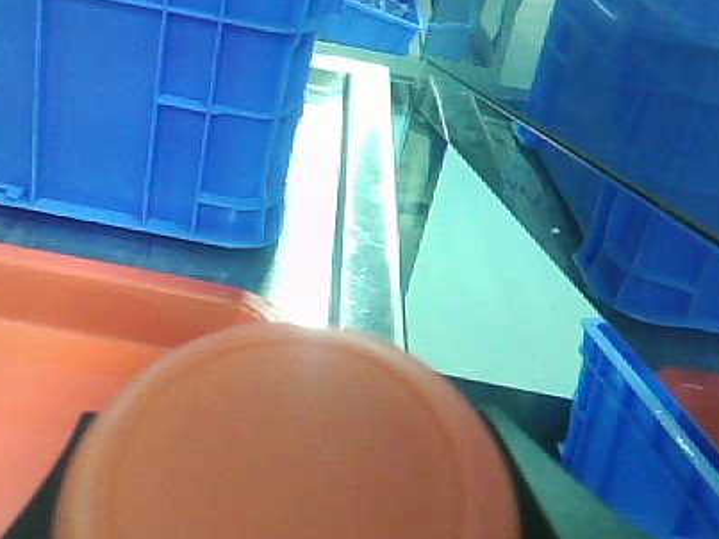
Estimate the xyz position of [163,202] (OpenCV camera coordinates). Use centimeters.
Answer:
(-11.0, -3.7, 48.5)

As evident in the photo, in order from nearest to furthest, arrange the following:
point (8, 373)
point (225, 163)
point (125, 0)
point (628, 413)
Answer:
point (8, 373) → point (125, 0) → point (225, 163) → point (628, 413)

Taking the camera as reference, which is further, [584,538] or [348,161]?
[348,161]

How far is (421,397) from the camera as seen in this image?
87 mm

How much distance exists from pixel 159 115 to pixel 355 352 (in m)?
0.396

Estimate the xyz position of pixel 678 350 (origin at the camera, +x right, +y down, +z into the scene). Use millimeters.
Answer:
(220, 56, 636)

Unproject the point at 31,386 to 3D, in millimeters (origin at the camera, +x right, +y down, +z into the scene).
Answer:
(-141, 50, 371)

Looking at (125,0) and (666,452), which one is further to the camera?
(666,452)

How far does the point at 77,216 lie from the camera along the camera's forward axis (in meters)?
0.479

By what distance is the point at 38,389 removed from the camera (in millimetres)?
371

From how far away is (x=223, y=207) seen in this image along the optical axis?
0.485 meters

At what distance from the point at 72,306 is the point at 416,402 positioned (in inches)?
13.42

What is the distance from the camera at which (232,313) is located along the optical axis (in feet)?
1.323

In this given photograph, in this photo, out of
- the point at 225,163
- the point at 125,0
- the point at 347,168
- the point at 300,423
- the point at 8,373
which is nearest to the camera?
the point at 300,423

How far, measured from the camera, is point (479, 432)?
0.280ft

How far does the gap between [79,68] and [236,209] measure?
112mm

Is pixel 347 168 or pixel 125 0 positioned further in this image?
pixel 347 168

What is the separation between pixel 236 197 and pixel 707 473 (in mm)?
362

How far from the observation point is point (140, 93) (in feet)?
1.489

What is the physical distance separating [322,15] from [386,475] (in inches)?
15.65

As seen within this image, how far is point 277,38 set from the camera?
17.29 inches

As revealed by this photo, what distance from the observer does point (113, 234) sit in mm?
488

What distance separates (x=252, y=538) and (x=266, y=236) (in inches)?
16.95
